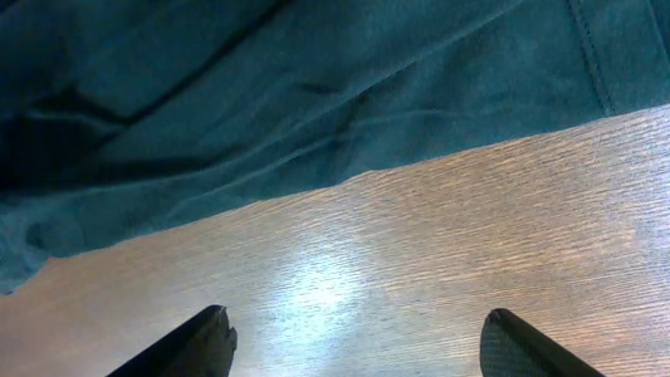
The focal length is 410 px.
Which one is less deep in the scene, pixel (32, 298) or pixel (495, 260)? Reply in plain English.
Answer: Pixel (495, 260), by the look of it.
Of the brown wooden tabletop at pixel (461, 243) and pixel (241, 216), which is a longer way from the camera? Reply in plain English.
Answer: The farther one is pixel (241, 216).
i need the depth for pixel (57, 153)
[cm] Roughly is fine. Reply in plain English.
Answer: 33 centimeters.
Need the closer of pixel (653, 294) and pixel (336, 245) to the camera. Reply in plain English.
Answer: Pixel (653, 294) sits closer.
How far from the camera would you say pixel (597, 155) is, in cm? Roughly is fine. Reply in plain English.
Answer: Pixel (597, 155) sits about 17 centimeters away.
